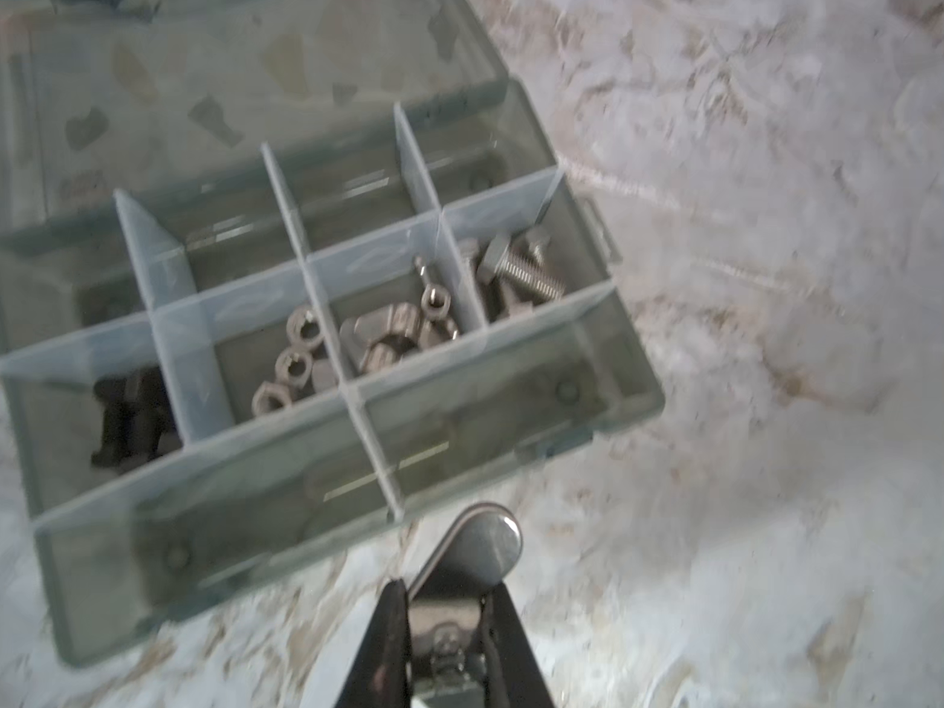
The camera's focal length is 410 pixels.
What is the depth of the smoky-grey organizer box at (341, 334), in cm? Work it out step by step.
Real size ≈ 30.1 cm
Edge pixels: (20, 457), (605, 234)
Size in the image = √((605 - 20)² + (457 - 234)²) = 626 px
Depth = focal length × real size / size in the image = 410 × 30.1 / 626 = 19.7 cm
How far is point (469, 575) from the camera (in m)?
0.09
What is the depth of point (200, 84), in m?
0.28
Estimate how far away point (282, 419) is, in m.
0.19
